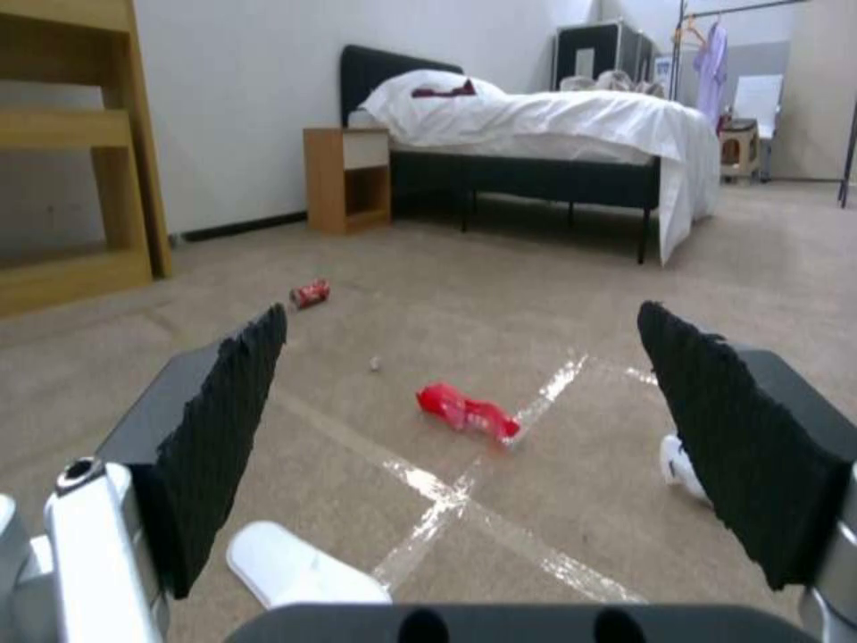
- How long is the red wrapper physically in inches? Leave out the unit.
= 9
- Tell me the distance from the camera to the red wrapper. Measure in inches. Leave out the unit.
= 34
